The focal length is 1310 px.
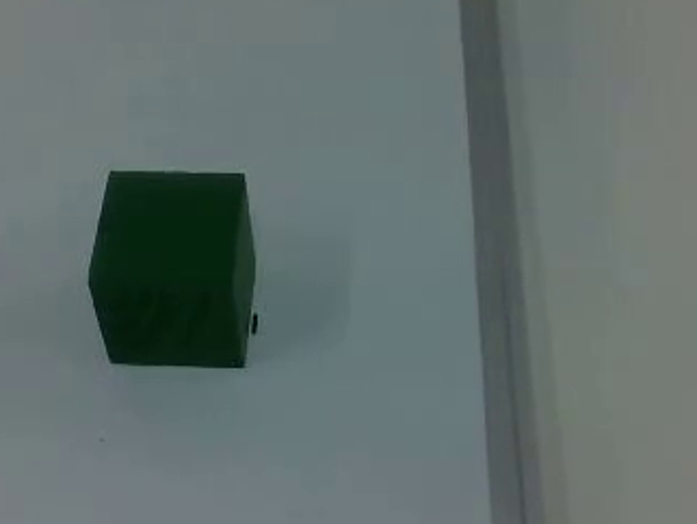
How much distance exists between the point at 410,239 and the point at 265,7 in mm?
154

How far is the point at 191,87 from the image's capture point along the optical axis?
0.562 metres

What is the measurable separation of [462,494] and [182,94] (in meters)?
0.224

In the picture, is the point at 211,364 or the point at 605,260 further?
the point at 605,260

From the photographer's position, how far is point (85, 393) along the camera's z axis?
46.0 centimetres

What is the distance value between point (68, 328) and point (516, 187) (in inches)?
7.15

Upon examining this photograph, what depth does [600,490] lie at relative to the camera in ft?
1.413

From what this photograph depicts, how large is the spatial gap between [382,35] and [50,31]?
0.487ft

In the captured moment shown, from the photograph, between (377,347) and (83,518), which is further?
(377,347)

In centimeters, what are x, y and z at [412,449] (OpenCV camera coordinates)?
(2.1, 6.3, 44.0)

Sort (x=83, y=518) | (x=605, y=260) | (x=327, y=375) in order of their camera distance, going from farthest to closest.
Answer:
(x=605, y=260) > (x=327, y=375) > (x=83, y=518)

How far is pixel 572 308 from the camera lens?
0.480m

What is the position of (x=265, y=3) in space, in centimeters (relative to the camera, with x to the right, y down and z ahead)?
(-3.8, -11.7, 59.7)

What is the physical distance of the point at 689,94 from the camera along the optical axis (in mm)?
552

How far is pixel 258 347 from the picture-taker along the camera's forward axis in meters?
0.469

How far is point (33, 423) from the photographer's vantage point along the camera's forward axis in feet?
1.484

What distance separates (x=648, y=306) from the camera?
1.574 ft

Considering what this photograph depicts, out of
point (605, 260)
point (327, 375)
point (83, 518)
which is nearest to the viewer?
point (83, 518)

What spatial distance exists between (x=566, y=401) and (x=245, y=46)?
0.223 m

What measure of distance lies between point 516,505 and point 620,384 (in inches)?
2.47

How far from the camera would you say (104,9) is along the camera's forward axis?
0.599 m

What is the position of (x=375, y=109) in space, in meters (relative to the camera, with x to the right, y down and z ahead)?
(0.011, -0.063, 0.549)
